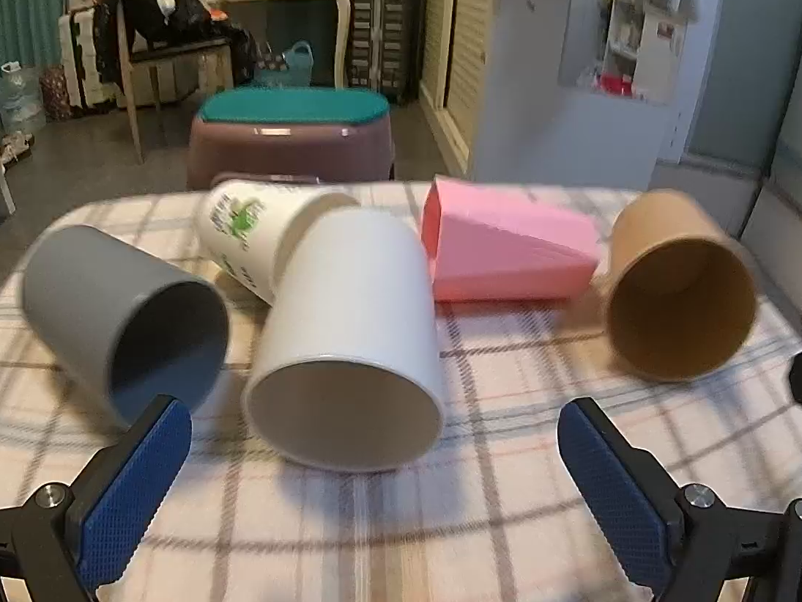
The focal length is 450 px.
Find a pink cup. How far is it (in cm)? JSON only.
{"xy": [501, 248], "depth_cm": 22.1}
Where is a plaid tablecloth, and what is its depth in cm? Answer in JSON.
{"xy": [391, 562], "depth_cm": 14.0}
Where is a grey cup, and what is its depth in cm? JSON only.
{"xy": [122, 317], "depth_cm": 14.2}
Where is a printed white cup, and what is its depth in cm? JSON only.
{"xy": [244, 229], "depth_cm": 21.5}
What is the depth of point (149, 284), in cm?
15.3
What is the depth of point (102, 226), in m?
0.312
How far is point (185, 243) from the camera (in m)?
0.296
